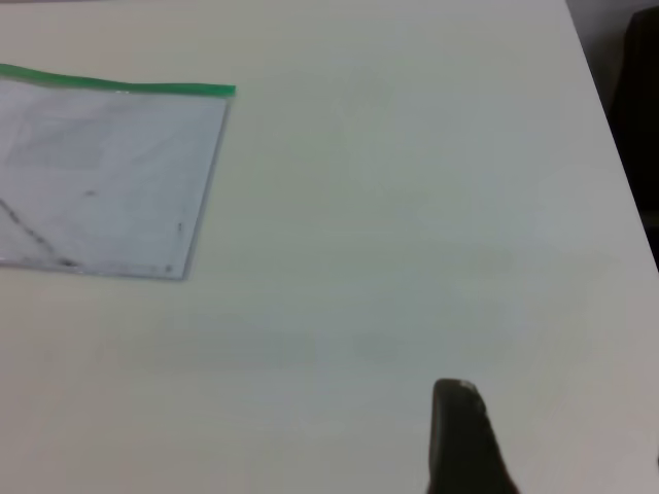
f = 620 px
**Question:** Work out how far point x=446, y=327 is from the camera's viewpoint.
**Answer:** From the lens, point x=446, y=327 is about 512 millimeters away.

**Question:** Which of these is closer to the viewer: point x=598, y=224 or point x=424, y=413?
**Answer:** Between point x=424, y=413 and point x=598, y=224, the nearer to the camera turns out to be point x=424, y=413.

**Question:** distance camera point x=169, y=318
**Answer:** Point x=169, y=318 is at a depth of 521 millimeters.

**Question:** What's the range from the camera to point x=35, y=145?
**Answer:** Point x=35, y=145 appears at a camera distance of 624 millimeters.

